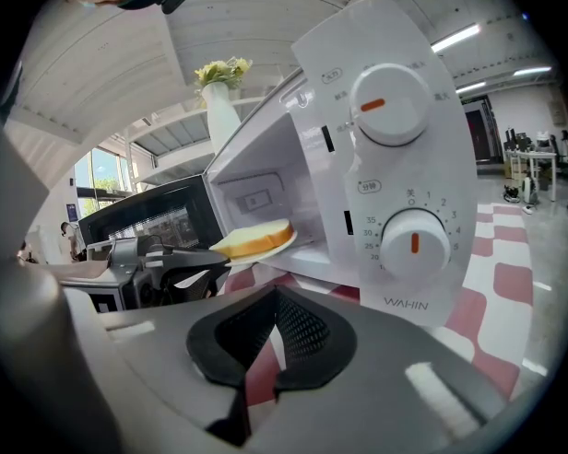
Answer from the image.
**Question:** Give the 3D distance separating the surface at (230, 264) and the surface at (269, 100). Roughly is fine.
**Answer:** 21 centimeters

**Question:** The surface at (297, 321) is how far from the camera? Roughly is fine.
**Answer:** 8 centimeters

**Question:** Depth order question: does the surface at (296, 278) come after the surface at (406, 223) going away from the camera? Write 1 for yes and 0 for no.
**Answer:** 1

**Question:** Estimate how far the surface at (348, 157) lies from the surface at (183, 220) in the physical scene. Roughly is fine.
**Answer:** 37 centimeters

**Question:** Okay, the surface at (348, 157) versus the surface at (230, 264): which one's closer to the camera?
**Answer:** the surface at (348, 157)

